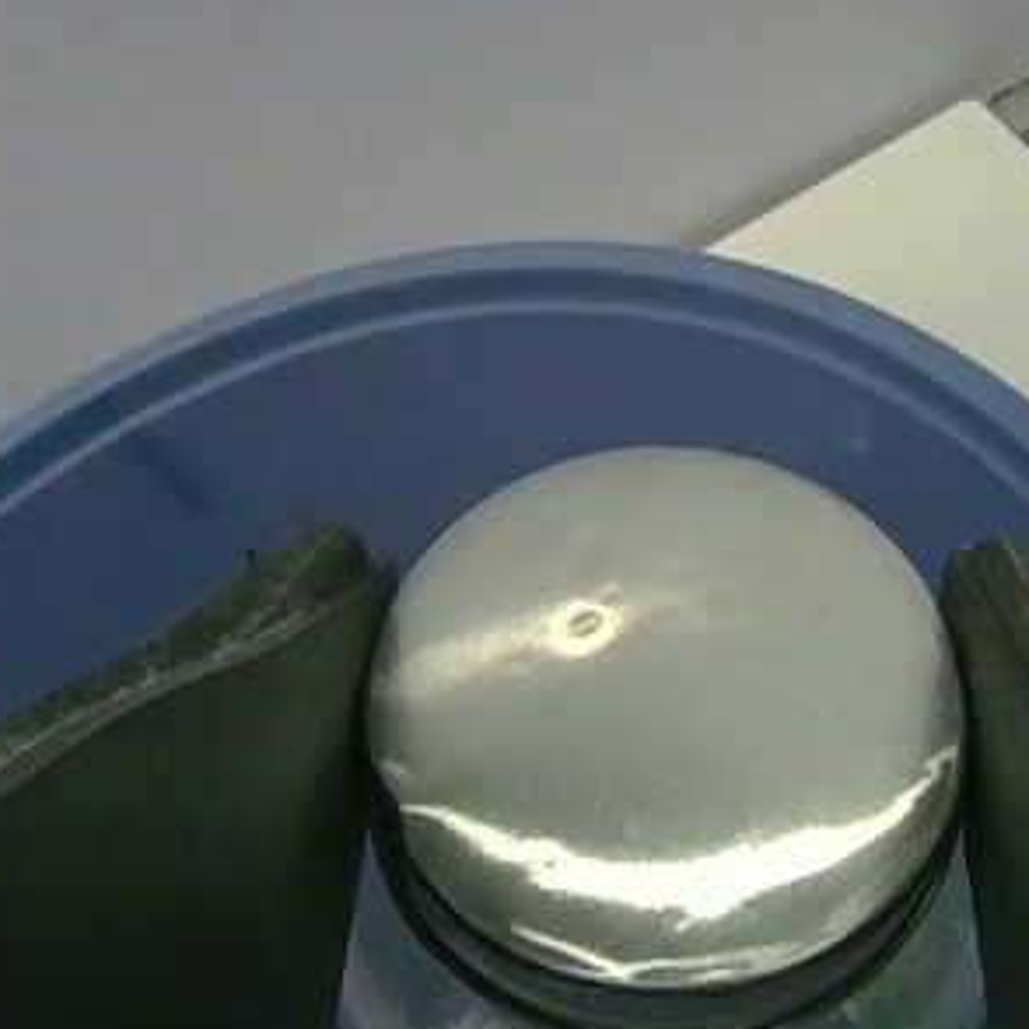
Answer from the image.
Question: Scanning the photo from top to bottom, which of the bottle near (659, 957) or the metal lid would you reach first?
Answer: The metal lid.

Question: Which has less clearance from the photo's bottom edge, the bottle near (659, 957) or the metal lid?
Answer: The bottle.

